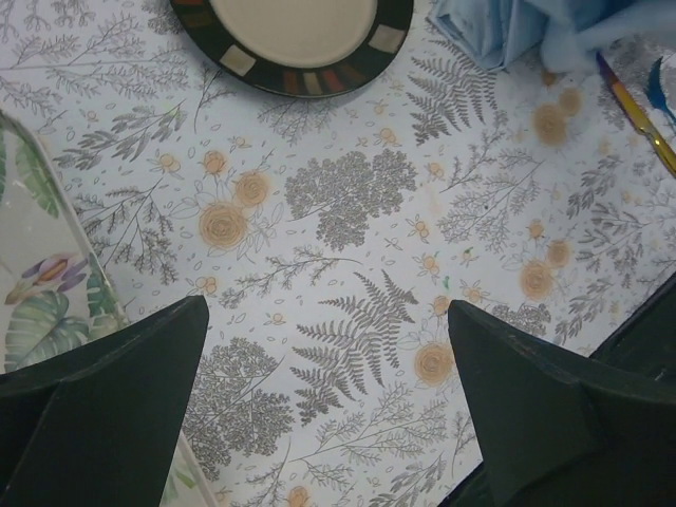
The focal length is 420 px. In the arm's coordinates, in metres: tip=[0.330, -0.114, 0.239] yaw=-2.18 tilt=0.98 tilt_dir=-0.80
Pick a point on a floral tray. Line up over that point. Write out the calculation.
Floral tray: at (59, 305)
Going straight down, the gripper lands at: (259, 297)
Gap right in the image ≈ -0.154 m
Gap up in the image ≈ -0.008 m
Image right, in the arm's axes = (cos(yaw), sin(yaw)) = (cos(-2.18), sin(-2.18)) = (-0.572, -0.820)
Image up, in the arm's axes = (-sin(yaw), cos(yaw)) = (0.820, -0.572)
Move = gap right × image right + gap up × image up = -0.154 × (-0.572, -0.820) + (-0.008) × (0.820, -0.572) = (0.082, 0.131) m
Target = tip + move = (0.330, -0.114) + (0.082, 0.131) = (0.412, 0.017) m
Distance to move = √(0.082² + 0.131²) = 0.155 m
Lined up before the move (within 0.02 m)? 0.155 ≥ 0.02, so no
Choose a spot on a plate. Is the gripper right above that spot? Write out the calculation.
Plate: at (292, 48)
Going straight down, the gripper lands at: (259, 297)
Gap right in the image ≈ 0.022 m
Gap up in the image ≈ 0.222 m
Image right, in the arm's axes = (cos(yaw), sin(yaw)) = (cos(-2.18), sin(-2.18)) = (-0.572, -0.820)
Image up, in the arm's axes = (-sin(yaw), cos(yaw)) = (0.820, -0.572)
Move = gap right × image right + gap up × image up = 0.022 × (-0.572, -0.820) + 0.222 × (0.820, -0.572) = (0.169, -0.145) m
Target = tip + move = (0.330, -0.114) + (0.169, -0.145) = (0.499, -0.259) m
Distance to move = √(0.169² + (-0.145)²) = 0.223 m
Lined up (within 0.02 m)? 0.223 ≥ 0.02, so no
